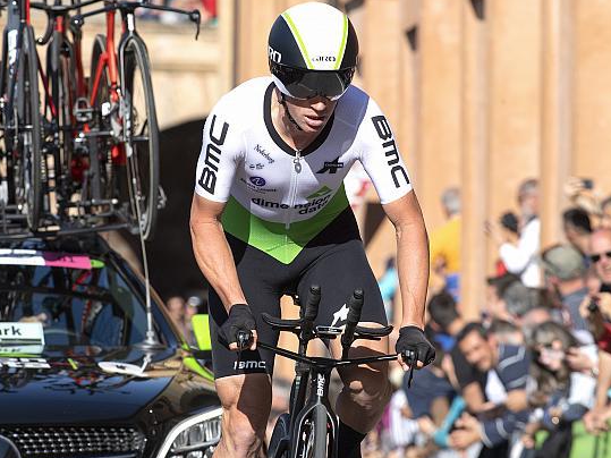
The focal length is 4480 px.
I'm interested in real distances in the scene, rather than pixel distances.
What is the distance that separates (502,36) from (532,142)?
3.61 ft

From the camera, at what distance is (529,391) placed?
27.4 metres

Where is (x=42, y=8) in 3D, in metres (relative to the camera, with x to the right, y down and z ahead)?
(-1.47, -1.24, 25.10)

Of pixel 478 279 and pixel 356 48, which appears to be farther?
pixel 478 279

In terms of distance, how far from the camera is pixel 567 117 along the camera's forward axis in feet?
123

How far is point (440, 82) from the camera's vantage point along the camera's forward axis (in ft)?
161

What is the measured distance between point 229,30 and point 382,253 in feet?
62.3

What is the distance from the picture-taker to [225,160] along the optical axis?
16967mm

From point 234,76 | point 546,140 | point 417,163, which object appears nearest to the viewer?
point 546,140

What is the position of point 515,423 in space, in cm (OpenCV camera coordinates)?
(130, 120, 2774)

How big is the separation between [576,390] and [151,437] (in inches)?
277

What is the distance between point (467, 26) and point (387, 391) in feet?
91.9

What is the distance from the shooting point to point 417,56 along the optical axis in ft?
166

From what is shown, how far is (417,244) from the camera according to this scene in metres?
17.1

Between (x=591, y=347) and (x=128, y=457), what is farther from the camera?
(x=591, y=347)

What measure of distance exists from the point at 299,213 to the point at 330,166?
1.88ft

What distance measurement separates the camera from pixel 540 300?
2863cm

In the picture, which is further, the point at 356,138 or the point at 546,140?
the point at 546,140

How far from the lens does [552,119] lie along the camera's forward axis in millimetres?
38449

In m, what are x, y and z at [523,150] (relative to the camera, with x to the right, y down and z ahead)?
(2.04, -0.74, 41.92)

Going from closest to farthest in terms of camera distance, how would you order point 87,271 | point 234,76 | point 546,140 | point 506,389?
point 87,271 → point 506,389 → point 546,140 → point 234,76

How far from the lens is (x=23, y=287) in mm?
21556

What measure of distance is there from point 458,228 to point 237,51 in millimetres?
31746
